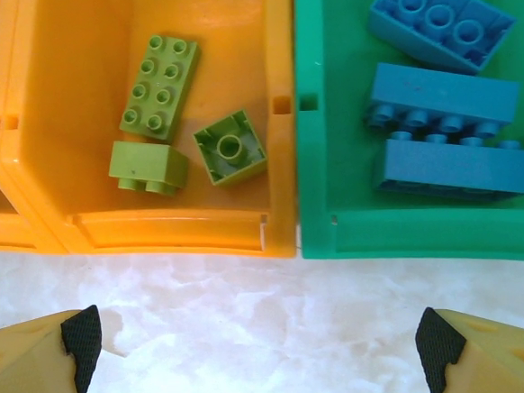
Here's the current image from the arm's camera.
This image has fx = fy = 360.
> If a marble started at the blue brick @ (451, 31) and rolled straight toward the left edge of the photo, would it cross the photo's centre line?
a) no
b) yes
b
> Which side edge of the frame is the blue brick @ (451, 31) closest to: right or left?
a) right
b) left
a
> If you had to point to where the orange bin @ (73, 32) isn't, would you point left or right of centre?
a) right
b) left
a
